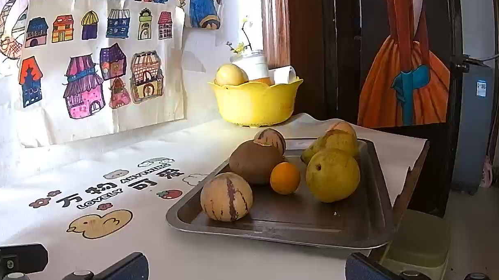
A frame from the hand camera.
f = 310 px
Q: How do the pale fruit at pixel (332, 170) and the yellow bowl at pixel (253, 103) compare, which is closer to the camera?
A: The pale fruit
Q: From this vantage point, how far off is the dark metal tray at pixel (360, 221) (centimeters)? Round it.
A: Roughly 26 cm
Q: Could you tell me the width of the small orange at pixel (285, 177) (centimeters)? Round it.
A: Roughly 3 cm
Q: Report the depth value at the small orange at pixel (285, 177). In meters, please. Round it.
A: Roughly 0.32 m
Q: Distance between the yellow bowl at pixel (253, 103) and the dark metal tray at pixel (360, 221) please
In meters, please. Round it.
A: Roughly 0.40 m
